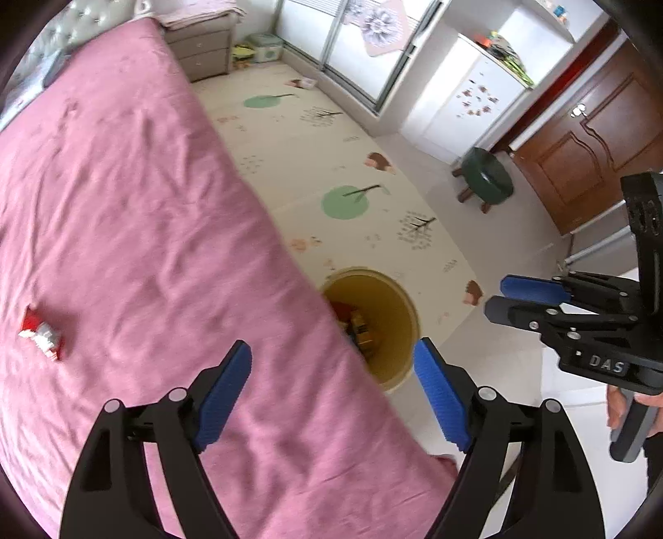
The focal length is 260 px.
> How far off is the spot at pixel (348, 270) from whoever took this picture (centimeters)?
about 58.5 centimeters
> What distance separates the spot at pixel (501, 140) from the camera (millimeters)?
about 1616 millimeters
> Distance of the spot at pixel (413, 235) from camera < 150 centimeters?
yes
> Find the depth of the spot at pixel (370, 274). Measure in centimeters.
about 60.4 centimeters
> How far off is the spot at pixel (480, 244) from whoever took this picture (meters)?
about 1.171 meters
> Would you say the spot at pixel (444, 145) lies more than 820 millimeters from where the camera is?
yes
